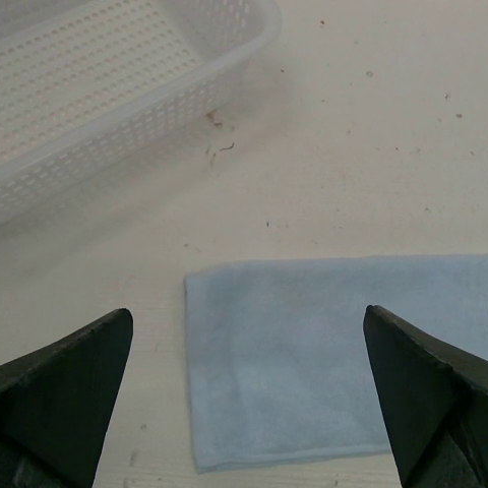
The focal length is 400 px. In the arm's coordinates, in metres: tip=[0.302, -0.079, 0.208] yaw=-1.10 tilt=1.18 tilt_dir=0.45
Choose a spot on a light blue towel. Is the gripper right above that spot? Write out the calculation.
Light blue towel: at (283, 386)
Where the gripper would land: (245, 353)
Error right in the picture ≈ 0.030 m
Error up in the picture ≈ -0.027 m
Picture right, in the arm's axes = (cos(yaw), sin(yaw)) = (cos(-1.10), sin(-1.10)) = (0.454, -0.891)
Picture up, in the arm's axes = (-sin(yaw), cos(yaw)) = (0.891, 0.454)
Move = error right × picture right + error up × picture up = 0.030 × (0.454, -0.891) + (-0.027) × (0.891, 0.454) = (-0.010, -0.039) m
Target = tip + move = (0.302, -0.079) + (-0.010, -0.039) = (0.292, -0.118) m
Distance to move = √((-0.010)² + (-0.039)²) = 0.040 m
Lined up (within 0.02 m)? 0.040 ≥ 0.02, so no
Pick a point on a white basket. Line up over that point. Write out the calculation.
White basket: at (57, 86)
Where the gripper would land: (245, 353)
Error right in the picture ≈ -0.199 m
Error up in the picture ≈ 0.262 m
Picture right, in the arm's axes = (cos(yaw), sin(yaw)) = (cos(-1.10), sin(-1.10)) = (0.454, -0.891)
Picture up, in the arm's axes = (-sin(yaw), cos(yaw)) = (0.891, 0.454)
Move = error right × picture right + error up × picture up = -0.199 × (0.454, -0.891) + 0.262 × (0.891, 0.454) = (0.143, 0.296) m
Target = tip + move = (0.302, -0.079) + (0.143, 0.296) = (0.445, 0.217) m
Distance to move = √(0.143² + 0.296²) = 0.329 m
Lined up before moving (within 0.02 m)? 0.329 ≥ 0.02, so no
